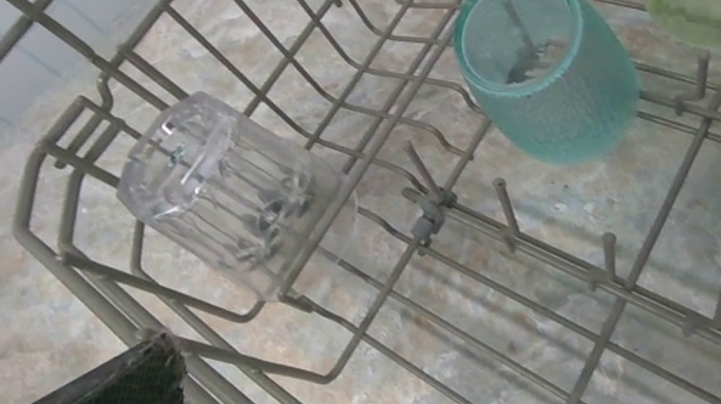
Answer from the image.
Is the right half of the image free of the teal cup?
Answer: no
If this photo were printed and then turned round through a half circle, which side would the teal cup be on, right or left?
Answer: left
